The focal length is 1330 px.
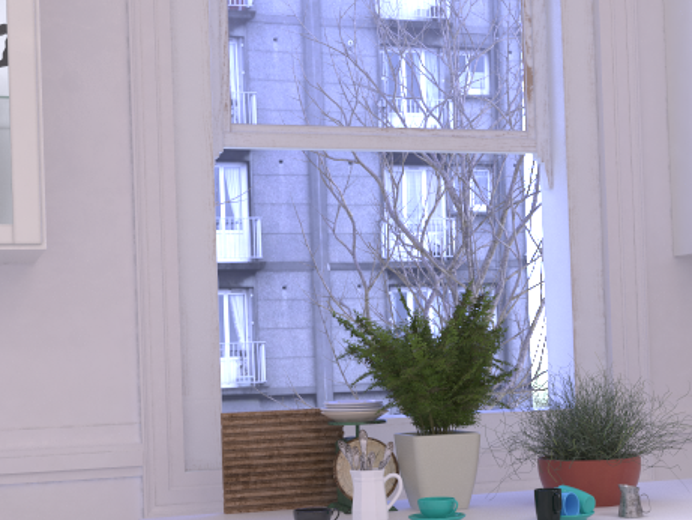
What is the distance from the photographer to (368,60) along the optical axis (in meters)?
3.78

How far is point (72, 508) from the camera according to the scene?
3308mm

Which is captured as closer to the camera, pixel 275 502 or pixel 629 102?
pixel 275 502

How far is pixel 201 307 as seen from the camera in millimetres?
3476

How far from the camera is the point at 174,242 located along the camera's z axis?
343cm

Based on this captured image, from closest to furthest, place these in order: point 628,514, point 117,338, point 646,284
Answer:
point 628,514, point 117,338, point 646,284

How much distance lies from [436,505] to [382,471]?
0.52ft

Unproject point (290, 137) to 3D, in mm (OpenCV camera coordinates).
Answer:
(-151, -333, 3681)

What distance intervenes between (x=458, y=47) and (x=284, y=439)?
1.34m

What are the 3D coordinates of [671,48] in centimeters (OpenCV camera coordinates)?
(94, -61, 386)

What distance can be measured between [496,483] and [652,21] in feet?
4.65

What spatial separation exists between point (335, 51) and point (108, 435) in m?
1.23

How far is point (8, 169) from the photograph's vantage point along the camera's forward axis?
2943 millimetres

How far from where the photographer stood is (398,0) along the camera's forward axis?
12.5 ft

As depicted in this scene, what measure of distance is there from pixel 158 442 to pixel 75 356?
297mm

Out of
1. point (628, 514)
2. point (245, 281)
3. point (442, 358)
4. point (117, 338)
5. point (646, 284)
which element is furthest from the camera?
point (245, 281)

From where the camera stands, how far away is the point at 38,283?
10.9 feet

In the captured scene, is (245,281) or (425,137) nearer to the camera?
(425,137)

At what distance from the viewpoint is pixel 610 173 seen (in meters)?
3.81

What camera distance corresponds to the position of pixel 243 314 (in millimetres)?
6880

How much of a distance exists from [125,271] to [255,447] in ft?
1.96

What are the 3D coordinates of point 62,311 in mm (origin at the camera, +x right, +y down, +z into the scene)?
(-703, 130, 3338)

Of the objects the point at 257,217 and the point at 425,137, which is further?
the point at 257,217
